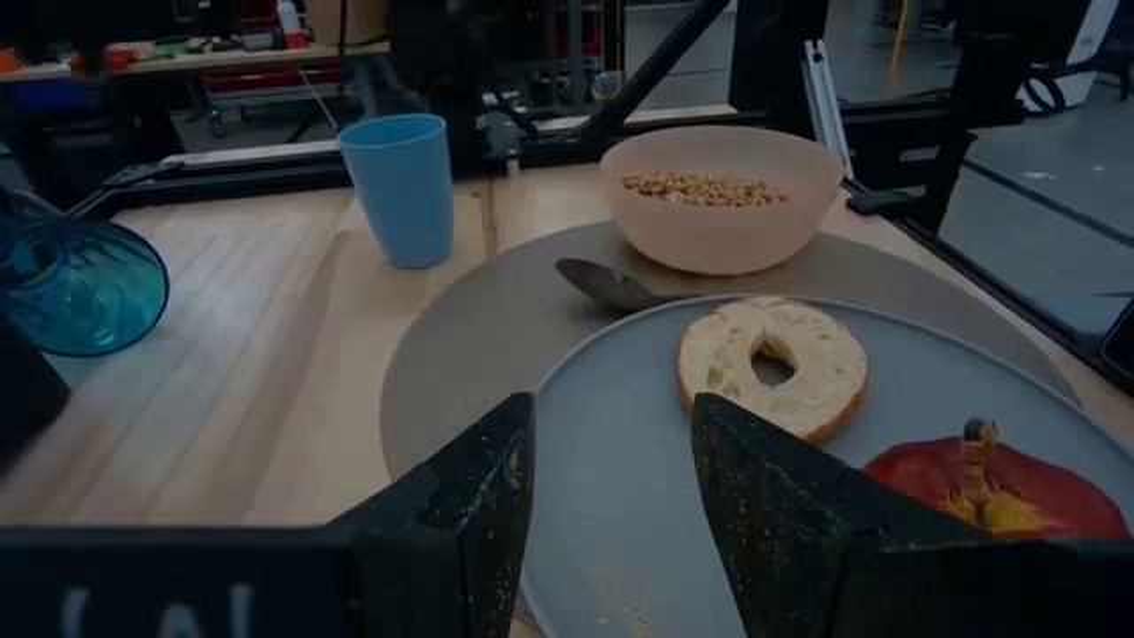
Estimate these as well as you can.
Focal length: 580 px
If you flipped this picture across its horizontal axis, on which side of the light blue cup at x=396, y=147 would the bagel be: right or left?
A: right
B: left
A

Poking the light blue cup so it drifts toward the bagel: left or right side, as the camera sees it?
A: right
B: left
B

